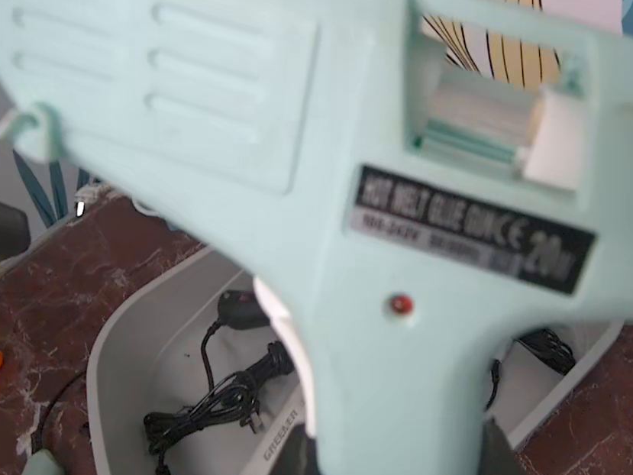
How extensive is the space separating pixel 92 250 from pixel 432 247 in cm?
74.5

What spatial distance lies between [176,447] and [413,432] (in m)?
0.53

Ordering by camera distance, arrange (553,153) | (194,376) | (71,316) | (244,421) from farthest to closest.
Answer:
(71,316), (194,376), (244,421), (553,153)

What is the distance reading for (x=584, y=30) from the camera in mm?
55

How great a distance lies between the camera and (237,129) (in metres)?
0.06

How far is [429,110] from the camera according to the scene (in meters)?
0.06

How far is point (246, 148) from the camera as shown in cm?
6.4

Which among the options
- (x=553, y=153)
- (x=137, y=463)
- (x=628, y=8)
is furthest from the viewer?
(x=137, y=463)

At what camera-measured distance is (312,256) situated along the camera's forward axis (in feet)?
0.22

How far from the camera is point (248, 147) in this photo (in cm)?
6.4

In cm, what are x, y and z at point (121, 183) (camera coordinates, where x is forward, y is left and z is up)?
(7.2, 2.5, 0.7)

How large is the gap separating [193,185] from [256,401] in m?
0.50

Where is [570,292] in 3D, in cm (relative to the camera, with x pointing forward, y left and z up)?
(5.8, -3.0, -0.6)

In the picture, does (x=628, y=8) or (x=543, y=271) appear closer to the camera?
(x=543, y=271)

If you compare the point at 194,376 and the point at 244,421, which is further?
the point at 194,376

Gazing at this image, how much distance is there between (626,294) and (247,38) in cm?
5.2

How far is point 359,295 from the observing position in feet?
0.22

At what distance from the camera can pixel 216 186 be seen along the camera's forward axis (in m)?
0.07

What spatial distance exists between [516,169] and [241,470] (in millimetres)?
519

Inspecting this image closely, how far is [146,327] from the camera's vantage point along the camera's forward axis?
1.899ft

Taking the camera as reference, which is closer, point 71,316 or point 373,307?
point 373,307

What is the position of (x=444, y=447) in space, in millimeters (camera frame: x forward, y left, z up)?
(70, -17, -25)
